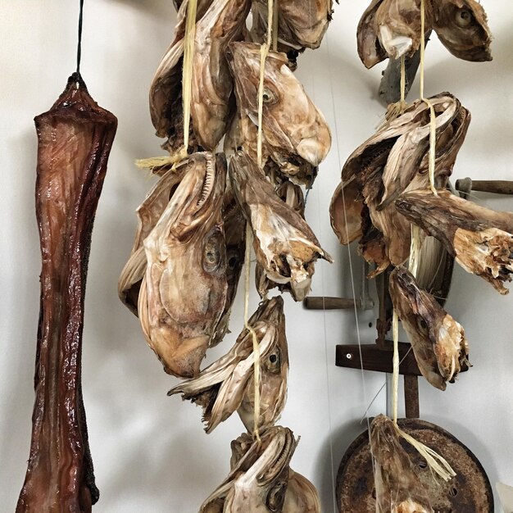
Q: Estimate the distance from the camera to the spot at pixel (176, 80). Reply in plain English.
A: The spot at pixel (176, 80) sits 43.1 inches from the camera.
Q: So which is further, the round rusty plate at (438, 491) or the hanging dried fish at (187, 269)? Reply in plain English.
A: Between the round rusty plate at (438, 491) and the hanging dried fish at (187, 269), the object deeper in the scene is the round rusty plate.
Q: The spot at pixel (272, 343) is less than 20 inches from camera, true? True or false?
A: False
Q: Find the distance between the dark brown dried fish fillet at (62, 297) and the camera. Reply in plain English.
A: The camera is separated from the dark brown dried fish fillet at (62, 297) by 41.2 inches.
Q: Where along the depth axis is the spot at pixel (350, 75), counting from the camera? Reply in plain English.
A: The spot at pixel (350, 75) appears at a camera distance of 60.1 inches.
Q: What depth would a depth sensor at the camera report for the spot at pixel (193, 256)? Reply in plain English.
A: Measured from the camera, the spot at pixel (193, 256) is 38.5 inches away.
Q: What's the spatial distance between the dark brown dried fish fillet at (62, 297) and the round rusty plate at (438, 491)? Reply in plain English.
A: The vector from the dark brown dried fish fillet at (62, 297) to the round rusty plate at (438, 491) has a length of 25.9 inches.
